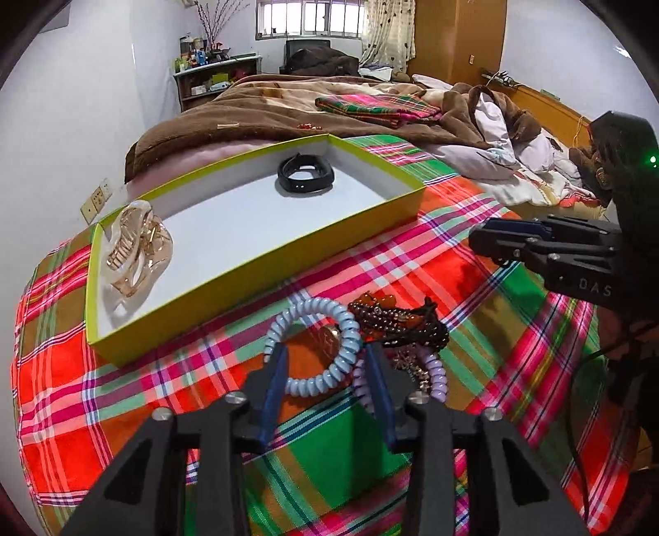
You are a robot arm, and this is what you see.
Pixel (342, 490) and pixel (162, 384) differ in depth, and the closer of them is pixel (342, 490).
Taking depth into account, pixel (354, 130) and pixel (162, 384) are 0.516 metres apart.
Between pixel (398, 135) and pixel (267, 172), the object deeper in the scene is pixel (398, 135).
